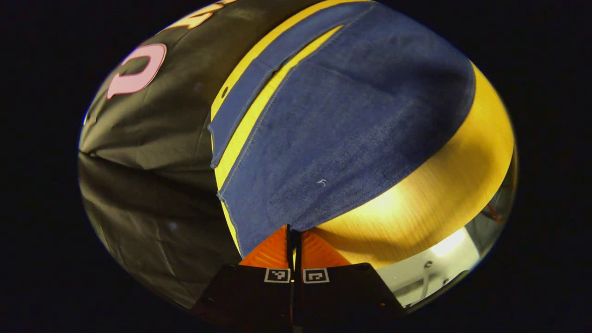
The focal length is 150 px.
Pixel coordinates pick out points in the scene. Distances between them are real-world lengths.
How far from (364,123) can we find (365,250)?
0.119 meters

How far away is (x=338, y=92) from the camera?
0.396ft

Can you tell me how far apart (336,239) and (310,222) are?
0.030 metres

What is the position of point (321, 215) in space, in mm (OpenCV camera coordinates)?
(23, 48, 125)

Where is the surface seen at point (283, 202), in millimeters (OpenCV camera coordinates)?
(-13, 41, 157)

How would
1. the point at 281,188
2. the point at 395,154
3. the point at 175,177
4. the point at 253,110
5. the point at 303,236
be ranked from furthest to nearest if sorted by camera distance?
1. the point at 175,177
2. the point at 253,110
3. the point at 281,188
4. the point at 303,236
5. the point at 395,154

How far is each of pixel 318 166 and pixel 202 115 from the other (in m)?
0.605

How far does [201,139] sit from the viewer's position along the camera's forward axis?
0.581m

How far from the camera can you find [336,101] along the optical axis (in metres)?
0.123

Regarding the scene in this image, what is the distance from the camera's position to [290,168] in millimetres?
155

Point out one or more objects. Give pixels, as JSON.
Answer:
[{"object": "wooden table", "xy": [439, 185]}]

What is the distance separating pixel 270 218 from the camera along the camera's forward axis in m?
0.169

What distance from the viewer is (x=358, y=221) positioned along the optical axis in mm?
105

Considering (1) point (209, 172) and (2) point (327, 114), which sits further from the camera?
(1) point (209, 172)

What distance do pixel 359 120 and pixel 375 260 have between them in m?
0.134

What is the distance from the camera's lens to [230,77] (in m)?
0.402

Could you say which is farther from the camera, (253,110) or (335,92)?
(253,110)

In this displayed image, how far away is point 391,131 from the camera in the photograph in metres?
0.088
